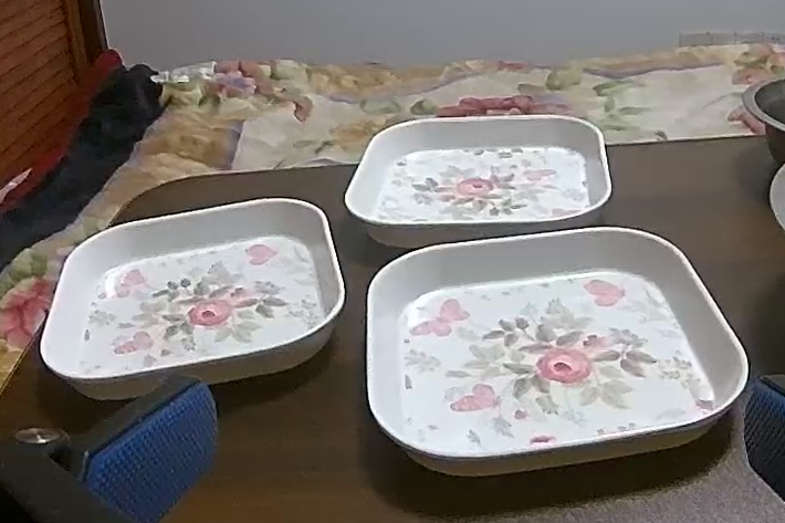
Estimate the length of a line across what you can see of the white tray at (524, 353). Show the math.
Physical size ≈ 15.1 cm
Opposite edges: (367, 371), (730, 329)
Size in the image = √((730 − 367)² + (371 − 329)²) = 365 px
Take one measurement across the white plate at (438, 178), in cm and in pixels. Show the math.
Physical size ≈ 15.8 cm
Opposite edges: (348, 190), (606, 161)
Size in the image = √((606 − 348)² + (190 − 161)²) = 260 px
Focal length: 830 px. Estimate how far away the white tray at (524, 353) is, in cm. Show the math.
Distance from the camera = focal length × physical size ÷ size in the image = 830 × 15.1 ÷ 365 = 34.3 cm
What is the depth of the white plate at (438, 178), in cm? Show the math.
Distance from the camera = focal length × physical size ÷ size in the image = 830 × 15.8 ÷ 260 = 50.4 cm
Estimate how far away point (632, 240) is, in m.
0.407
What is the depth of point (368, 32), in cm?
226.1
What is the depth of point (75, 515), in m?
0.075
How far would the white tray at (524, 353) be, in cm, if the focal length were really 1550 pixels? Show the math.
Distance from the camera = focal length × physical size ÷ size in the image = 1550 × 15.1 ÷ 365 = 64.1 cm
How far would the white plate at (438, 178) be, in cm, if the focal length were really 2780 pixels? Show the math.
Distance from the camera = focal length × physical size ÷ size in the image = 2780 × 15.8 ÷ 260 = 168.9 cm
